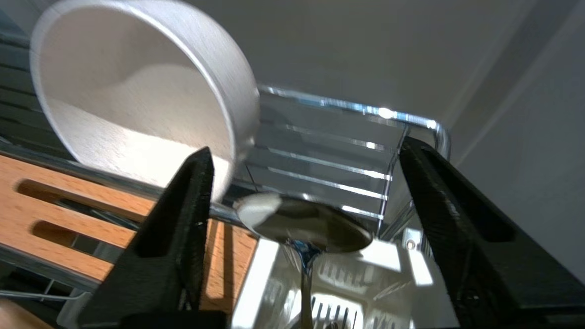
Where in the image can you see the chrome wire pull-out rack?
(350, 147)

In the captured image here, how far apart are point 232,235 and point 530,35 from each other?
0.777 feet

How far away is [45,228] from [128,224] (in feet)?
0.170

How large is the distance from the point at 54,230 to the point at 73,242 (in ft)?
0.056

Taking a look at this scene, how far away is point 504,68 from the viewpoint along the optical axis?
9.83 inches

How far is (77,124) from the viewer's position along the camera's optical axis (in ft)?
0.627

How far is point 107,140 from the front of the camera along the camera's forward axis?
0.209 meters

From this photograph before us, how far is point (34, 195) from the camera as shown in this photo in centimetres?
20.2

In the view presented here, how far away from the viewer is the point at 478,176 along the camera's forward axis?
0.352m

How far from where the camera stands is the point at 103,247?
179mm

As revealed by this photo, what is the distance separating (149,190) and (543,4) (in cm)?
27.1

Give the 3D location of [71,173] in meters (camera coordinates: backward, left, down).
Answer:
(-0.200, 0.139, 0.006)

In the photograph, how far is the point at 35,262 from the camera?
0.176 m

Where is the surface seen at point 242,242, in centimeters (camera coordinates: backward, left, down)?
(-18.0, 2.8, 4.3)

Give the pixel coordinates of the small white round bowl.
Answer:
(136, 92)

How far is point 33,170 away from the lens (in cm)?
20.4
